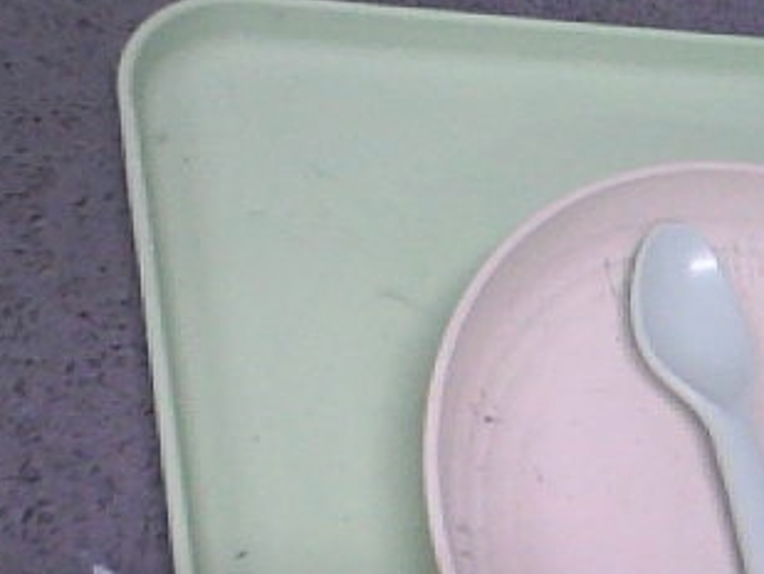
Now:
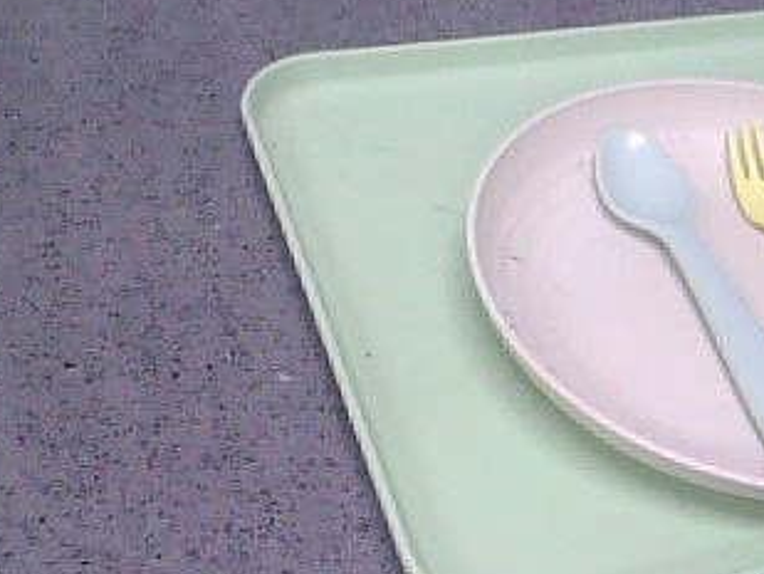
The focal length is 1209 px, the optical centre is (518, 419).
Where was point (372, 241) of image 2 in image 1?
[281, 338]
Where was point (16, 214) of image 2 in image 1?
out of view
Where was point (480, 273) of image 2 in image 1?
[436, 489]
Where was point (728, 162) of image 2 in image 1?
out of view
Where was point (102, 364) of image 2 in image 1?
out of view
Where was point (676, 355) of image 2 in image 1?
out of view
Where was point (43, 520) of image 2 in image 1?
out of view
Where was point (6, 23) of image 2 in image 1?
out of view
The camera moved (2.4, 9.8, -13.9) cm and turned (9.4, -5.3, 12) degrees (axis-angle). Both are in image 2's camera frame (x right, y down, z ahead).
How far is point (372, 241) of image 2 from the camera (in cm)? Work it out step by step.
Same point in image 1: (281, 338)
Lens distortion: small
Corrected for the turn = (281, 338) rotated by (-9.4, 5.3, -12) degrees = (403, 574)
Parallax in y = 574 − 241 = 333 px
Pixels from centre = 574 − 419 = 155 px
Depth = (focal length × move down − pixels from centre × move ahead) / parallax = (1209 × 9.8 − 155 × (-13.9)) / 333 = (11848.2 − (-2154.5)) / 333 = 14002.7 / 333 = 42.1 cm
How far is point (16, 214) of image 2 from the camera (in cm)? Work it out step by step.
Same point in image 1: out of view, so can't triangulate
Depth ≈ 41.0 cm
